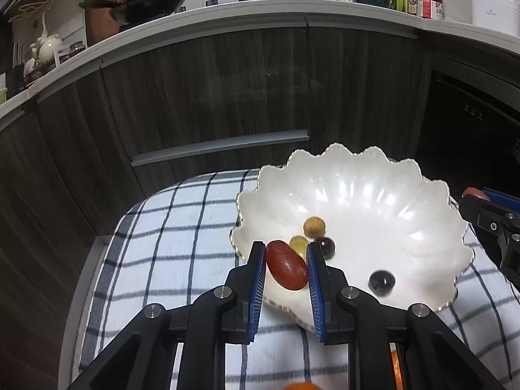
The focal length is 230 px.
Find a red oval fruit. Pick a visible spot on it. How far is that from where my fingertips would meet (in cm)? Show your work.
Where the fingertips would meet: pixel (285, 250), depth ≈ 13.1 cm
Red oval fruit: pixel (287, 267), depth ≈ 10.9 cm
Ahead = object depth − fingertip depth = 10.9 − 13.1 = -2.2 cm
Right of the fingertips ≈ 0.1 cm
Down from the fingertips ≈ 0.3 cm
Total distance = √(ahead² + right² + down²) = √((-2.2)² + 0.1² + 0.3²) = 2.2 cm
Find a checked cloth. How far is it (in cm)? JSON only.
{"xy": [169, 252], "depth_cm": 28.7}
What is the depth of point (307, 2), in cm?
43.2
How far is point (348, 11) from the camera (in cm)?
45.5
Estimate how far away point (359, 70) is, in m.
0.587
